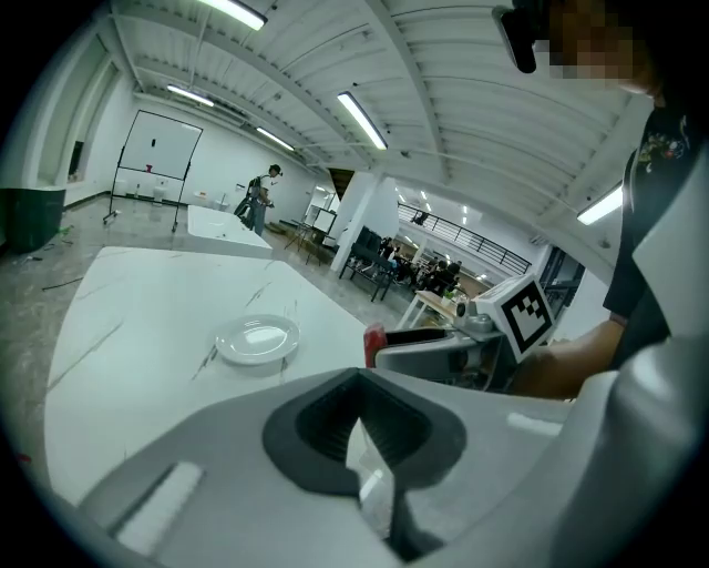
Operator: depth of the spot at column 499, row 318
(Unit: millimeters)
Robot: 119 mm
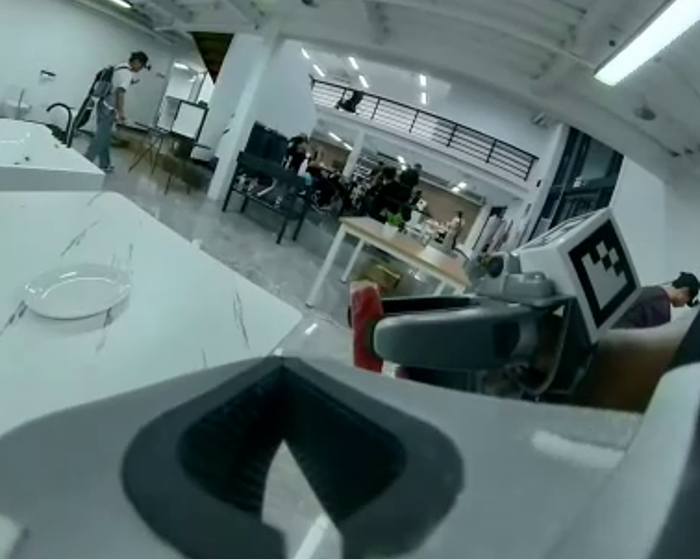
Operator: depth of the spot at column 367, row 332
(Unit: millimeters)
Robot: 165 mm
